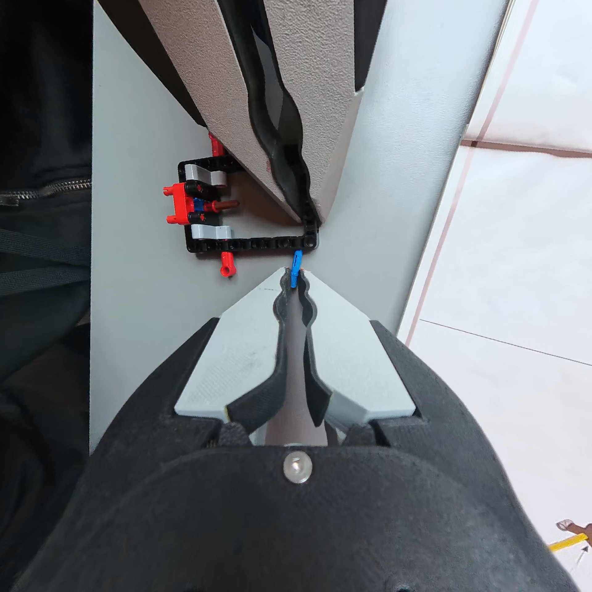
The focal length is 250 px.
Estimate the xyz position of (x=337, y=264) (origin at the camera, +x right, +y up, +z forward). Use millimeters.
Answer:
(24, 18, 147)

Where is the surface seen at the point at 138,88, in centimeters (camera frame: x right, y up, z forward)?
(-10.5, 13.9, 16.7)

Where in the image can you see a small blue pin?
(296, 267)

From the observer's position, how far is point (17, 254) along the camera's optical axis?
0.206m

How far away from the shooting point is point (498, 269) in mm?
118

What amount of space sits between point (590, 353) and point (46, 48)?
1.247 ft

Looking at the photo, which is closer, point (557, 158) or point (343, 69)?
point (343, 69)

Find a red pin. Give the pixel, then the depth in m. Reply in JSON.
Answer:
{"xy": [227, 263], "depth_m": 0.158}

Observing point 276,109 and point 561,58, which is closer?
point 561,58

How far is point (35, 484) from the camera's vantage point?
0.758 ft

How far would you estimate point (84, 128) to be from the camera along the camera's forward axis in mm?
198

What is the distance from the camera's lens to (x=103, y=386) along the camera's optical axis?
239 mm

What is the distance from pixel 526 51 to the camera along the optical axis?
96 mm

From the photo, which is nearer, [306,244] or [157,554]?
[157,554]

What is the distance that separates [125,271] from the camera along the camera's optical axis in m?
0.202

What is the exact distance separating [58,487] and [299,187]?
0.362 metres

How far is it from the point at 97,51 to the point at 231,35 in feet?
0.567

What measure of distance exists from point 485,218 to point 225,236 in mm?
139

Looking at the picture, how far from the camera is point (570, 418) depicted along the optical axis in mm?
119
